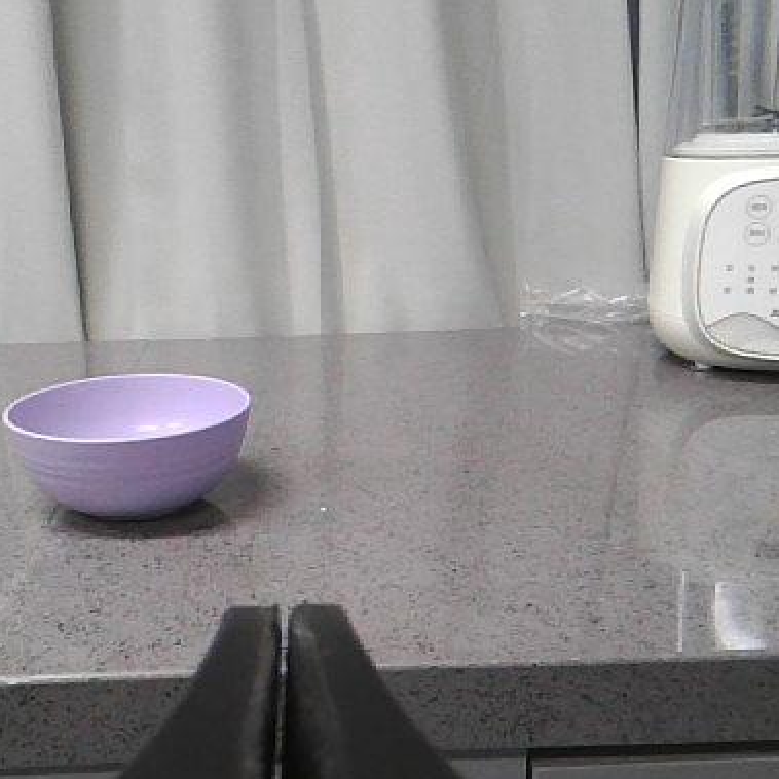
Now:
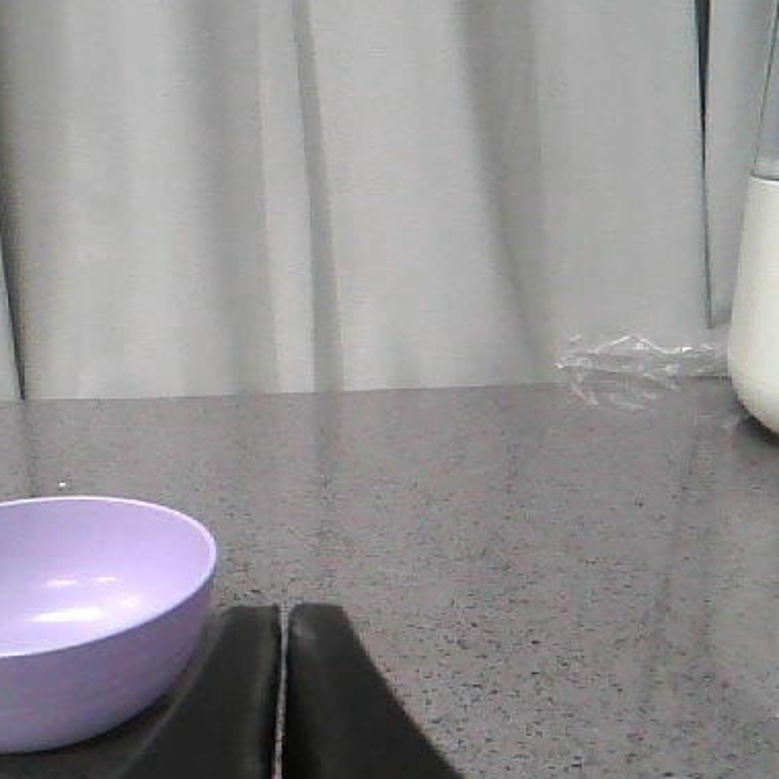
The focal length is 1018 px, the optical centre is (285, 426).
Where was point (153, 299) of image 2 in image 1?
[191, 259]
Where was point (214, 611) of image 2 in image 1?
[244, 457]
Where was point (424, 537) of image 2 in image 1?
[399, 420]
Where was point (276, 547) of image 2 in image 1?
[290, 426]
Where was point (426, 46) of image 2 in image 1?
[411, 54]
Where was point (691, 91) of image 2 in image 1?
[626, 89]
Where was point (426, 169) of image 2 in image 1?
[412, 153]
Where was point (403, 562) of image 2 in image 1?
[382, 433]
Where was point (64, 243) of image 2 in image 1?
[120, 214]
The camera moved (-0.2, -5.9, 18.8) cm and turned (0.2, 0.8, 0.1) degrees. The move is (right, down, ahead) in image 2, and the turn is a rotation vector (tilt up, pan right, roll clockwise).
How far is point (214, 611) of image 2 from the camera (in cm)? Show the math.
Same point in image 1: (244, 457)
Lens distortion: small
With the camera's turn undone = (244, 457) rotated by (-0.2, -0.8, -0.1) degrees = (230, 461)
Disparity in y = 461 - 611 = -150 px
Pixels from centre = 461 - 426 = 35 px
Depth = (focal length * move down - pixels from centre * move ahead) / disparity = (1018 * (-5.9) - 35 * 18.8) / (-150) = (-6006.2 - 658) / (-150) = -6664.2 / (-150) = 44.4 cm
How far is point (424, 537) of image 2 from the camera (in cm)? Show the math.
Same point in image 1: (399, 420)
Lens distortion: small
With the camera's turn undone = (399, 420) rotated by (-0.2, -0.8, -0.1) degrees = (385, 423)
Disparity in y = 423 - 537 = -114 px
Pixels from centre = 423 - 426 = -3 px
Depth = (focal length * move down - pixels from centre * move ahead) / disparity = (1018 * (-5.9) - (-3) * 18.8) / (-114) = (-6006.2 - (-56.4)) / (-114) = -5949.8 / (-114) = 52.2 cm
